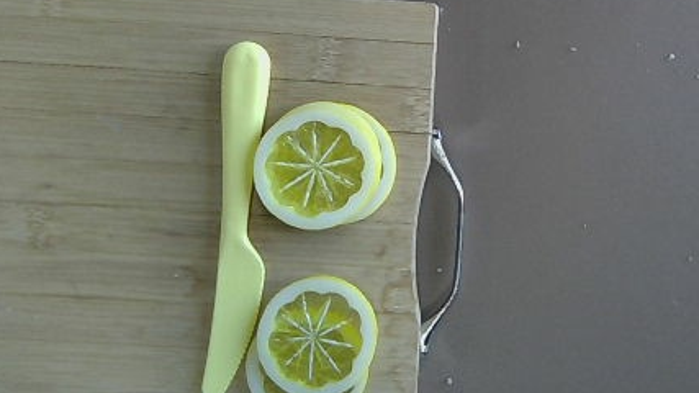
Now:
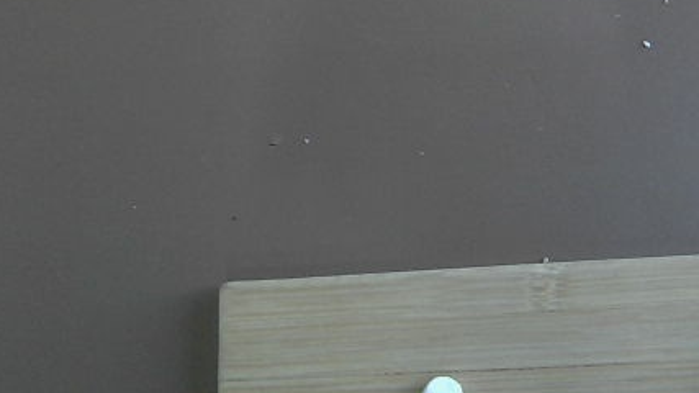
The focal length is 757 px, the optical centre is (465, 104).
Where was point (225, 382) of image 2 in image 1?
out of view
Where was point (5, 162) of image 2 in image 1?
out of view
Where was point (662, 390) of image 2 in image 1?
[140, 92]
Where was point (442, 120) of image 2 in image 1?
out of view
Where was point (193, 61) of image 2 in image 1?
out of view
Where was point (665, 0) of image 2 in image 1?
out of view
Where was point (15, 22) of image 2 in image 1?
out of view
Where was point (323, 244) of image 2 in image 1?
out of view
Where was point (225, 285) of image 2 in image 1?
out of view
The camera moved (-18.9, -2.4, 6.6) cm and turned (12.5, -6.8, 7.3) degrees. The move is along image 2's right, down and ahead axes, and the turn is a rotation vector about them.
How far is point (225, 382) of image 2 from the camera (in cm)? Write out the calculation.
In image 1: out of view, so can't triangulate
Depth by eye: about 32.5 cm
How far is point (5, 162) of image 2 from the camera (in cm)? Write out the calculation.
In image 1: out of view, so can't triangulate
Depth by eye: about 37.1 cm
